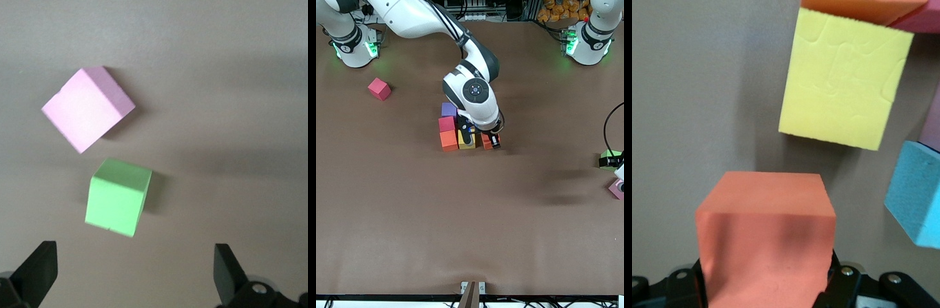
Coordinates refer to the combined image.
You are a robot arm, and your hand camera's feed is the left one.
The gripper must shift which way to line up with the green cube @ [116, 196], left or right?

Left

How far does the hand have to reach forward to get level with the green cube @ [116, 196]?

0.126 m

